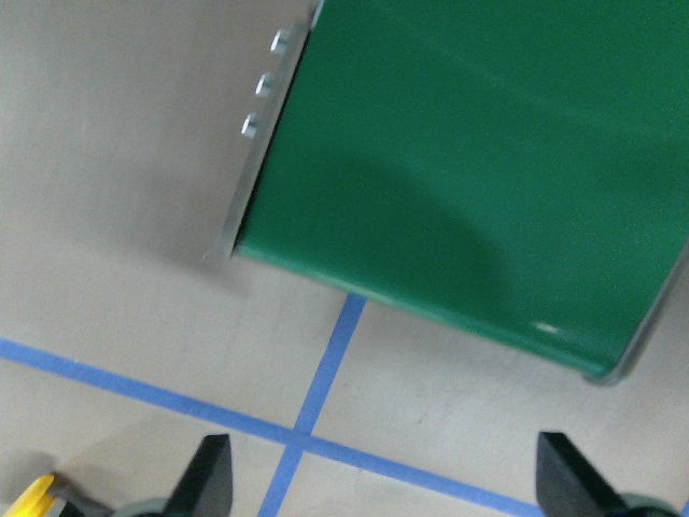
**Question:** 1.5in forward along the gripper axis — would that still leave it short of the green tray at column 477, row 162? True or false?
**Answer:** False

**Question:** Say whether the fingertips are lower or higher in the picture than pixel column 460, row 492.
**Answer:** Higher

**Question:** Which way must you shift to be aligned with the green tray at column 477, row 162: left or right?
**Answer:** right

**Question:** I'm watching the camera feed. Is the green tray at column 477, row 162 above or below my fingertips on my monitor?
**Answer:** Above

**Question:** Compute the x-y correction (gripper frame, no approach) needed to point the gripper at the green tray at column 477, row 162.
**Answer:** Right 1.3in / up 3.5in

